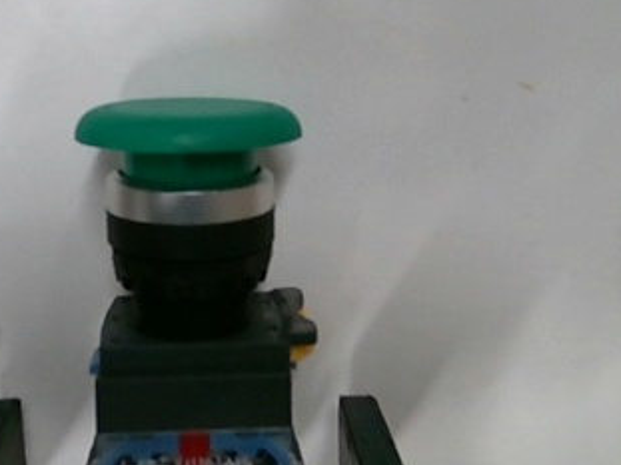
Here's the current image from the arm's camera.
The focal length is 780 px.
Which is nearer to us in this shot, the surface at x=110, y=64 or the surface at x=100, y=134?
surface at x=100, y=134
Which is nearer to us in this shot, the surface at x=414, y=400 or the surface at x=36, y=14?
surface at x=36, y=14
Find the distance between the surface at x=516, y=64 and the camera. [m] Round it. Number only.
0.15
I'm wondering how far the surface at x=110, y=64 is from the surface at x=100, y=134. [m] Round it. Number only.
0.03
